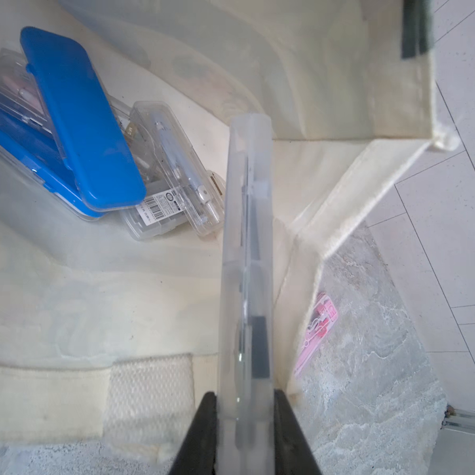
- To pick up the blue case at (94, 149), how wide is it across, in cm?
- Maybe 5.2 cm.
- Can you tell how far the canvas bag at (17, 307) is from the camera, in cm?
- Somewhere near 14.9 cm.
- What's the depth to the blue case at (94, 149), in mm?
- Roughly 219 mm from the viewpoint.
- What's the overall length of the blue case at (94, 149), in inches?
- Roughly 6.2 in at its longest.
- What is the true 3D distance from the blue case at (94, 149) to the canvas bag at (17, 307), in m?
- 0.128 m
